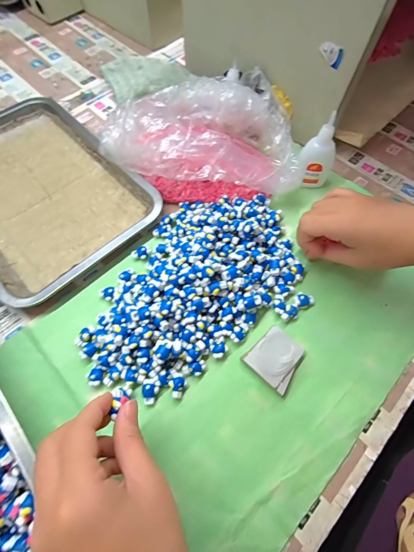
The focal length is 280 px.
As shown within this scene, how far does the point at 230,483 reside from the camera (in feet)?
0.785

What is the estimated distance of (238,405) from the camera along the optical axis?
26.5 centimetres

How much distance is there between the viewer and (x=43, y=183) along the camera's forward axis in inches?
15.24

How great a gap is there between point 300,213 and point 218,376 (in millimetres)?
230

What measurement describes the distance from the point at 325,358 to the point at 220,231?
170 mm

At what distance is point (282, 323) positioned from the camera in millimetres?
300

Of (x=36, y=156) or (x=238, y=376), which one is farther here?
(x=36, y=156)

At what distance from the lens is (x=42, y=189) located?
38.1cm

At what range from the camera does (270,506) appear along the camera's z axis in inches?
9.12

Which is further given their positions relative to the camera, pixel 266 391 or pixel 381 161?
pixel 381 161

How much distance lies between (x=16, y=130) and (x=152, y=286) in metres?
0.364

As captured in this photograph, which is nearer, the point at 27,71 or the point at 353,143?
the point at 353,143

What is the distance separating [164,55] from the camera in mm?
527

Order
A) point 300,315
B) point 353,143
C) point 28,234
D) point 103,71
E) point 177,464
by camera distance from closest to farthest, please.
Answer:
point 177,464, point 300,315, point 28,234, point 353,143, point 103,71

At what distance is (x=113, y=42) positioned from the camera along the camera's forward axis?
1.779 ft

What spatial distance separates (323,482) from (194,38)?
24.72 inches

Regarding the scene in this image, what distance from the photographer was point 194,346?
0.271 metres

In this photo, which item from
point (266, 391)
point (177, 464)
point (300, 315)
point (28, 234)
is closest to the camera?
point (177, 464)

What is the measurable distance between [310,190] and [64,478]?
0.391 meters

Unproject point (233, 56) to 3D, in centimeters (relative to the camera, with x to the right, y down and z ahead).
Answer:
(4.4, -37.1, 48.0)

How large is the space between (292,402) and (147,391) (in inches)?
5.34

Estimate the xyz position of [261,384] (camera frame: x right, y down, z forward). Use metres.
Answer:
(0.052, 0.105, 0.274)

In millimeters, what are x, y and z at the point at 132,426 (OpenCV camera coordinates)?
(-53, 105, 199)
